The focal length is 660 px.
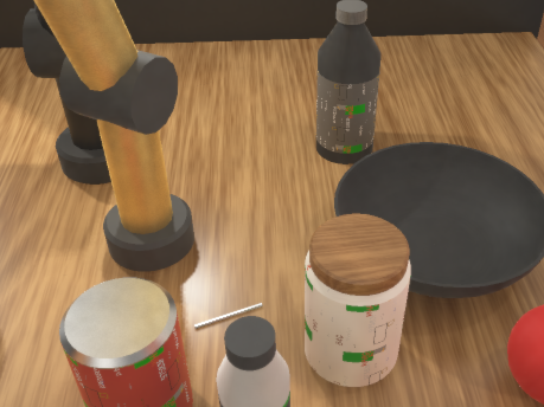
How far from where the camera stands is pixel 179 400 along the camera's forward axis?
1.532ft

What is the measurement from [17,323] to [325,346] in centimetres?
26.8

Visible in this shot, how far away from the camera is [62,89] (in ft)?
1.684

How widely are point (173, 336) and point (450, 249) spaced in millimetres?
299

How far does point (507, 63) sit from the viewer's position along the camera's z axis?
882 millimetres

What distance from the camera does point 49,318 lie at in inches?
22.61

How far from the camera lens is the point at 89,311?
43.6 cm

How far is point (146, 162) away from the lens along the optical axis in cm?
55.1

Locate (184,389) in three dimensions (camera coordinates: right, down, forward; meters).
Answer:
(-0.061, 0.131, 0.471)

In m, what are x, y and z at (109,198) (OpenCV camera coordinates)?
(-0.167, -0.006, 0.691)

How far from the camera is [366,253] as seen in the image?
45.2 cm

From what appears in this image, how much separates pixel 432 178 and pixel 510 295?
0.148 metres

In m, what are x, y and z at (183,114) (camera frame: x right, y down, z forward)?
(-0.107, -0.108, 0.806)

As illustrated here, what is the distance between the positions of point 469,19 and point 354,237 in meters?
0.596

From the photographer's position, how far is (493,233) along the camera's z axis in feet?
2.044

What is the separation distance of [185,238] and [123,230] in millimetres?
55

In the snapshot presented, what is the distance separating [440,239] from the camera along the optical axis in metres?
0.625
